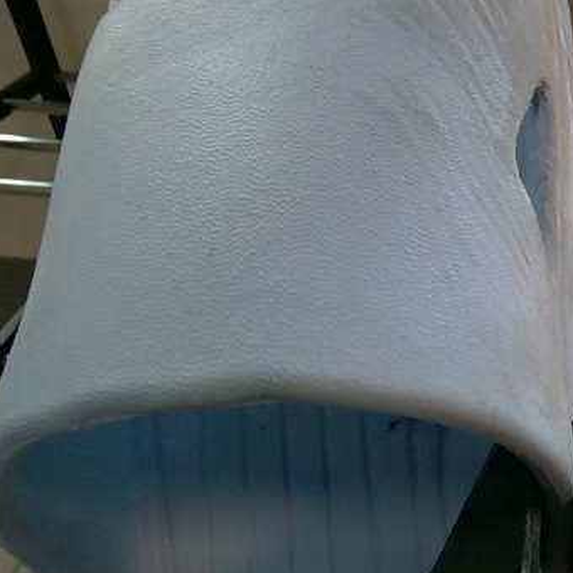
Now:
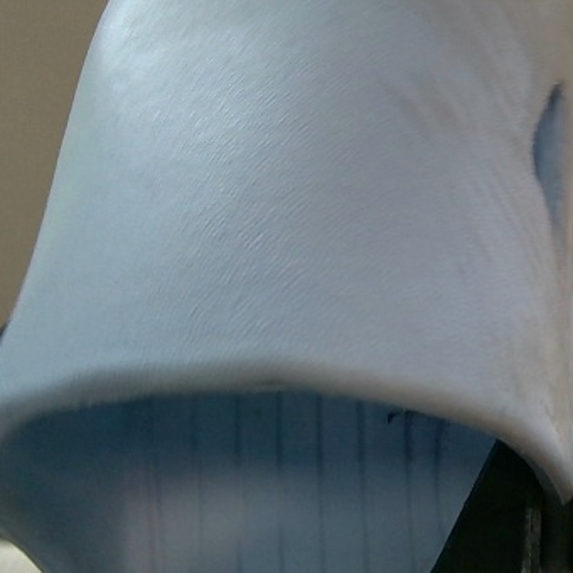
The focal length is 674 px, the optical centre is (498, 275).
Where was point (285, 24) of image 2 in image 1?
moved
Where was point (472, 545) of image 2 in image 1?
on the gripper
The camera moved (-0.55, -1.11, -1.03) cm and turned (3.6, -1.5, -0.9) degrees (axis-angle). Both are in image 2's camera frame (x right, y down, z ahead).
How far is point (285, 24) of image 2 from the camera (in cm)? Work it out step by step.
Same point in image 1: it moved, so can't triangulate
Depth by eye ≈ 8.3 cm
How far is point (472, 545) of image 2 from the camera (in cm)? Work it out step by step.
Same point in image 1: it moves with the camera, so can't triangulate
Depth by eye ≈ 6.8 cm
